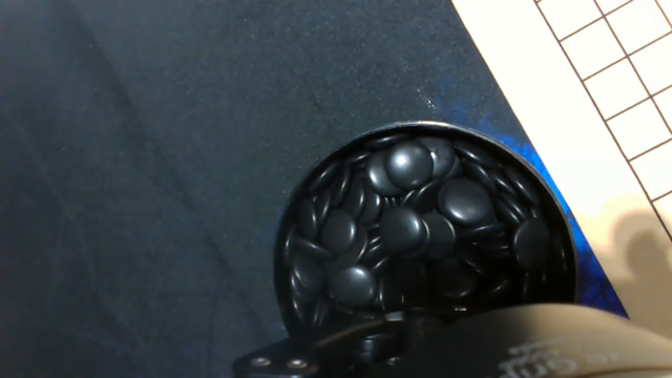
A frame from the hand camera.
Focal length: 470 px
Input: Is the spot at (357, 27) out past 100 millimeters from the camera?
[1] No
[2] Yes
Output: [2]
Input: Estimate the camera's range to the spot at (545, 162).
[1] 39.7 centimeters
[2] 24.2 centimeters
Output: [2]
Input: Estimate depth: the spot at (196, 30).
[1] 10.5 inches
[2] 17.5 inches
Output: [1]
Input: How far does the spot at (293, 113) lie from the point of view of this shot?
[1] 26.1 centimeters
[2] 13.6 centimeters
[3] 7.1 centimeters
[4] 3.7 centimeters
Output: [1]
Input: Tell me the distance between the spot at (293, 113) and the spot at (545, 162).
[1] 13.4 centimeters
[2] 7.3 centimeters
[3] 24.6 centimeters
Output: [1]
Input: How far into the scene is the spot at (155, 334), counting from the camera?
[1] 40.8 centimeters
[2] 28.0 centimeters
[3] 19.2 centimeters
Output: [2]
